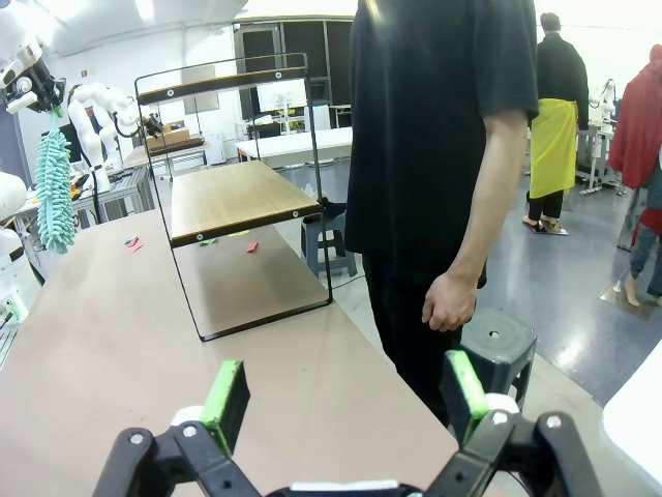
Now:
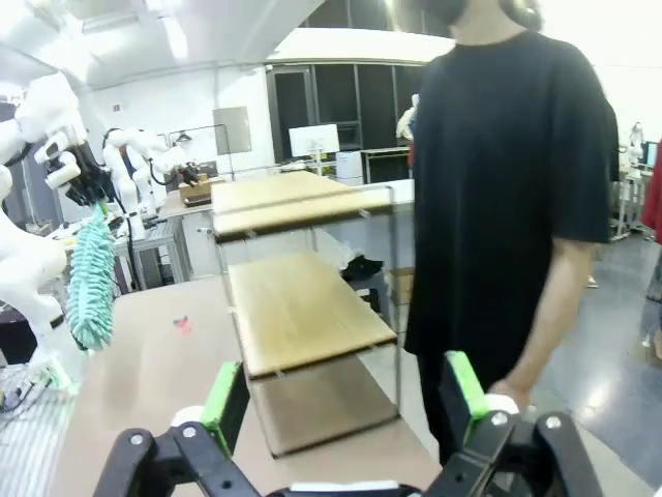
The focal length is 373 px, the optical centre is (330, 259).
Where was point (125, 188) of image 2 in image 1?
[90, 142]
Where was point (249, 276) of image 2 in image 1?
[192, 181]
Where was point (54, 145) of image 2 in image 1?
[11, 72]
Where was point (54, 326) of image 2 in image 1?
[13, 259]
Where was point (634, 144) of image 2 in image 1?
[607, 100]
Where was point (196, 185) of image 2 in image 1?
[159, 136]
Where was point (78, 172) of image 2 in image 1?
[34, 98]
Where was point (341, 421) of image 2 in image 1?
[274, 308]
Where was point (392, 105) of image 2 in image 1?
hidden
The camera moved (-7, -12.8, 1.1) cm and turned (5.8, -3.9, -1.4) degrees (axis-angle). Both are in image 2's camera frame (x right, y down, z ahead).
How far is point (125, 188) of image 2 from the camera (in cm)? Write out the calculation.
Match in image 1: (90, 142)
Lens distortion: too large to triangulate
Estimated depth ≈ 216.6 cm
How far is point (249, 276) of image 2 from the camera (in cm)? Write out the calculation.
Match in image 1: (192, 181)
Lens distortion: too large to triangulate
Estimated depth ≈ 73.9 cm
